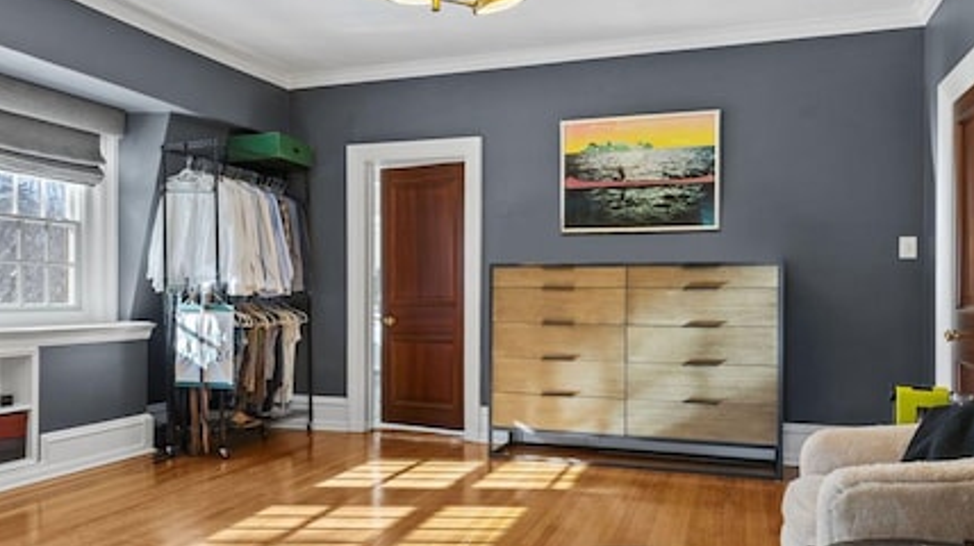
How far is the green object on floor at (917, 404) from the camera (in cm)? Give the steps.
Edges: (893, 400), (951, 400)
Real span ≈ 25.2 cm
Apparent span = 951 - 893 = 58 px
Focal length ≈ 790 px
Depth = focal length × real span / apparent span = 790 × 25.2 / 58 = 343.2 cm
